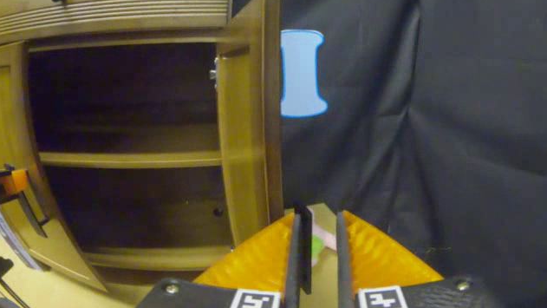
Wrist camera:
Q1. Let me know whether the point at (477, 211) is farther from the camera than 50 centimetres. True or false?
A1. true

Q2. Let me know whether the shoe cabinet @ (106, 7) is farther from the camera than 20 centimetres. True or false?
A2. true

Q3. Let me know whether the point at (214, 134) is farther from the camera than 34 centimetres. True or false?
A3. true

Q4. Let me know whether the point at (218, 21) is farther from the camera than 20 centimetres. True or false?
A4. true

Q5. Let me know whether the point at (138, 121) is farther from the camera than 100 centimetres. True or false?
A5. false

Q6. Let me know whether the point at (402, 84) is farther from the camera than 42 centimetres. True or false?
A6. true

